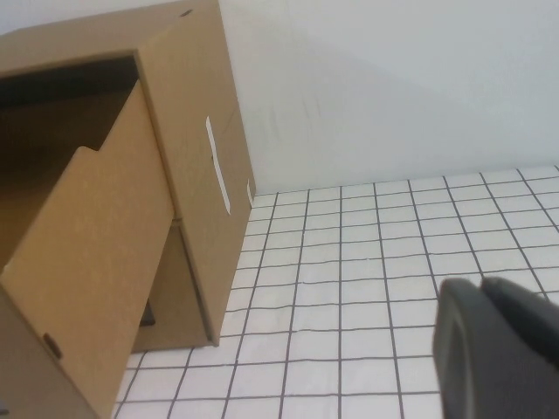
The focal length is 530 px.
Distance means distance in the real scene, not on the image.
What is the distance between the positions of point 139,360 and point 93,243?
24.1cm

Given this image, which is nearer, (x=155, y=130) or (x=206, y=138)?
(x=155, y=130)

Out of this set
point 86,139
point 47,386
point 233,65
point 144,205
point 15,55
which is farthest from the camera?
point 233,65

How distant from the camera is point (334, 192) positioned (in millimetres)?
752

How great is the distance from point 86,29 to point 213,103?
14.7 centimetres

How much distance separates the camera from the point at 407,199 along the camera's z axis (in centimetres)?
69.6

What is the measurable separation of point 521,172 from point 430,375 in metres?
0.390

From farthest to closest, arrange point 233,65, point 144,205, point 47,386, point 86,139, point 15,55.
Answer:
1. point 233,65
2. point 86,139
3. point 15,55
4. point 144,205
5. point 47,386

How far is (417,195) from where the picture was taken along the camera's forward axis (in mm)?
701

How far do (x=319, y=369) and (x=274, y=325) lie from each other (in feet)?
0.253

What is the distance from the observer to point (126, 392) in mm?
475

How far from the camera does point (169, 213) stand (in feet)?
1.427

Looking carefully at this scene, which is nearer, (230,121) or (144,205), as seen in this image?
(144,205)

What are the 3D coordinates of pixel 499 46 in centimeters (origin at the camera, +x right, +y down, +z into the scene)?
(27.7, -20.6, 65.0)

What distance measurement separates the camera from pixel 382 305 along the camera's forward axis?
51.8 centimetres

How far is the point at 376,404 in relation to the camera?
41.5cm

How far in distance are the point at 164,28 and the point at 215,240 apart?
0.685 feet

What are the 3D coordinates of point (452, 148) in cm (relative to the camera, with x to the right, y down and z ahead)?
(24.5, -9.1, 72.5)

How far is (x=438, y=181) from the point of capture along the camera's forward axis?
72.7 centimetres

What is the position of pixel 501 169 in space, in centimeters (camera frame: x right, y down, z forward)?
(31.2, -6.2, 72.3)

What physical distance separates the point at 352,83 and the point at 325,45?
0.061m

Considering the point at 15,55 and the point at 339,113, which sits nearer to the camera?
the point at 15,55

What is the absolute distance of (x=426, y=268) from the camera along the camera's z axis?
558 millimetres
